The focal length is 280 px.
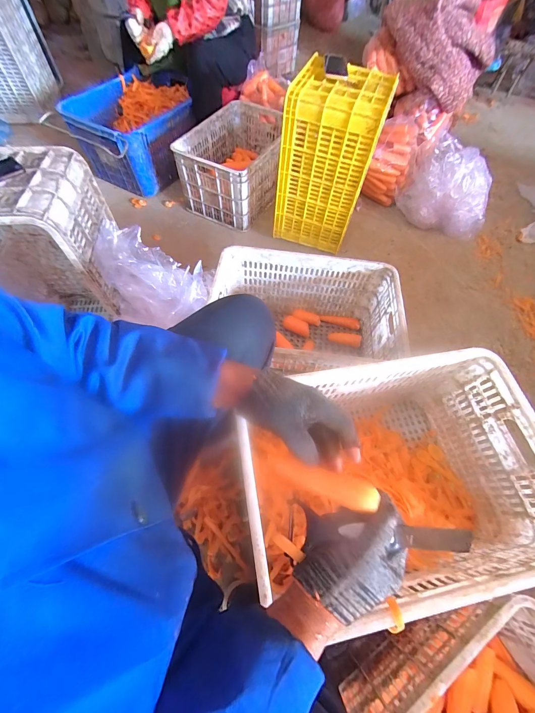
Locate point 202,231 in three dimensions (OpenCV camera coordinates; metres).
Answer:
(-0.294, -0.567, 1.291)

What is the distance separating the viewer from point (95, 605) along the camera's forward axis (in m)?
0.190

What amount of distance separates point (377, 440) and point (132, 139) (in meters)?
1.485

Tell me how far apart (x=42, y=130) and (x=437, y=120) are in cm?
209.0

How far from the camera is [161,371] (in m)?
0.334

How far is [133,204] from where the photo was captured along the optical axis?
1377mm

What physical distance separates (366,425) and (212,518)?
521 mm

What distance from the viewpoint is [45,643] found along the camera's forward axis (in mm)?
157

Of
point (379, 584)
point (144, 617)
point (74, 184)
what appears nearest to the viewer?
point (144, 617)

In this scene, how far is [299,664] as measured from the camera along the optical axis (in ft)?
0.802

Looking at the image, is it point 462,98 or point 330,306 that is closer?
point 330,306

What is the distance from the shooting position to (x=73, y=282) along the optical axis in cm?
99.8

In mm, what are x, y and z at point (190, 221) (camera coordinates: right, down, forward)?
(-362, -631, 1330)

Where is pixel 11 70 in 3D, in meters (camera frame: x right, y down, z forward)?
(-1.299, -1.456, 1.446)

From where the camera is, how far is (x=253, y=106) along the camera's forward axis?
4.430 feet

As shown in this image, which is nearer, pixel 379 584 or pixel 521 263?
pixel 379 584

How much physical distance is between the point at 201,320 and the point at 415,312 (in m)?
1.009

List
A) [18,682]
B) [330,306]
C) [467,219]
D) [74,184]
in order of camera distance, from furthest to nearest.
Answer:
[467,219], [330,306], [74,184], [18,682]

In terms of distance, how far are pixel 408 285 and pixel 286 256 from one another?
0.639m

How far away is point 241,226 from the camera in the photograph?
1.295 m

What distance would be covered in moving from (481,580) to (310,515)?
382 mm

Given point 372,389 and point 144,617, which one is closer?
point 144,617

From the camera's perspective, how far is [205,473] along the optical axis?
818mm
